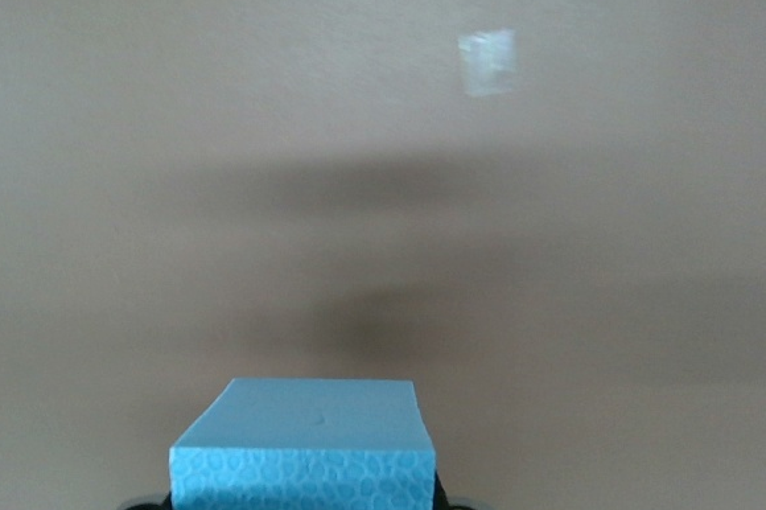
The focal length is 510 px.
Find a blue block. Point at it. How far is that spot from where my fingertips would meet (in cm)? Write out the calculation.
Where the fingertips would meet: pixel (315, 467), depth: about 16.4 cm
Blue block: pixel (304, 476), depth: about 11.3 cm
Ahead = object depth - fingertip depth = 11.3 - 16.4 = -5.1 cm
Right of the fingertips: about 0.1 cm
Down from the fingertips: about -1.7 cm
Straight-line distance = sqrt(ahead^2 + right^2 + down^2) = sqrt((-5.1)^2 + 0.1^2 + (-1.7)^2) = 5.4 cm
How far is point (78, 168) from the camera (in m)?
0.299
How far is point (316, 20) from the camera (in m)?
0.263
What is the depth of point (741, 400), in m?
0.310
